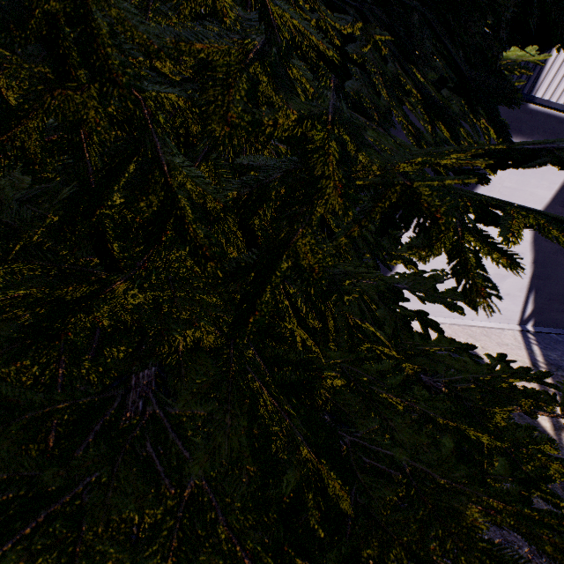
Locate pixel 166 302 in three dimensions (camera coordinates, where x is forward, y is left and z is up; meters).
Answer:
(1.05, 0.43, -0.08)

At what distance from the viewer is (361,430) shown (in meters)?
1.06

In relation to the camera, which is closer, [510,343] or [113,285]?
[113,285]

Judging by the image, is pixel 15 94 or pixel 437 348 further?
pixel 437 348

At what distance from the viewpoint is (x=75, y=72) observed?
82 cm

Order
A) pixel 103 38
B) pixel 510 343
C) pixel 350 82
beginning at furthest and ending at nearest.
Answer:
pixel 510 343 → pixel 350 82 → pixel 103 38

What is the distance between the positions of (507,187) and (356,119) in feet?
21.1

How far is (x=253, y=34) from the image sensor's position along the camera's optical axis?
3.11ft

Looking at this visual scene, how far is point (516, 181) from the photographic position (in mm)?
5883

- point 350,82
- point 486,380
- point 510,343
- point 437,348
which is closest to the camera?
point 350,82

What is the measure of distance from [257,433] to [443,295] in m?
3.04

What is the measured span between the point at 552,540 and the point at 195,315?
120 centimetres

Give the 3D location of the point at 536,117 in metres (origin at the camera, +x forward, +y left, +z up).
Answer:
(5.23, -4.71, 3.05)

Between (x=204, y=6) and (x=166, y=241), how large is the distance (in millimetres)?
718

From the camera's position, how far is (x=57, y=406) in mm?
668

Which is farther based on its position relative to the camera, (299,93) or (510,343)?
(510,343)

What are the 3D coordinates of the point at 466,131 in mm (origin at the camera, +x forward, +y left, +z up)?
(1754, -1148, 935)

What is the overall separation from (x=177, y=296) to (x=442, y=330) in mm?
2478

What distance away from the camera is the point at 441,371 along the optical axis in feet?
6.50

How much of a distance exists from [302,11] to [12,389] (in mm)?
1831

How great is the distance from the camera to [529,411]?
166 cm

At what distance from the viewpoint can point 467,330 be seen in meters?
7.77

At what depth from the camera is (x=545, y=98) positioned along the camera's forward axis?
506 centimetres
